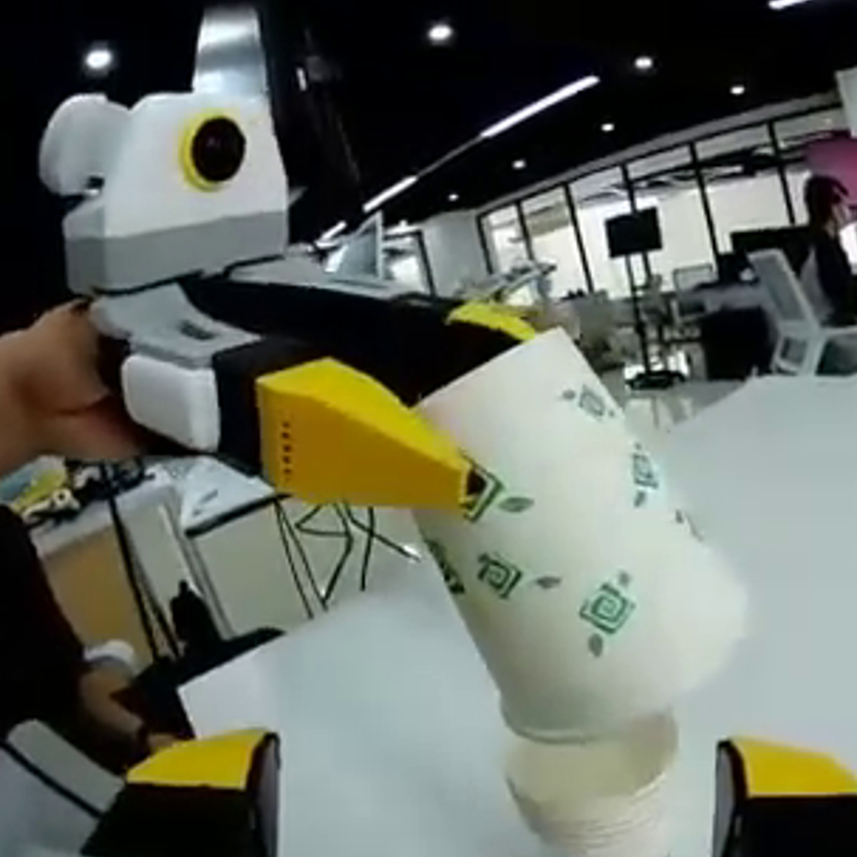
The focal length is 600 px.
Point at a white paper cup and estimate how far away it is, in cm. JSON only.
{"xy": [598, 606], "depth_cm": 12.3}
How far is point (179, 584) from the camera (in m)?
2.07
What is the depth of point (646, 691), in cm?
12.3
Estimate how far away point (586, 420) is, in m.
0.13
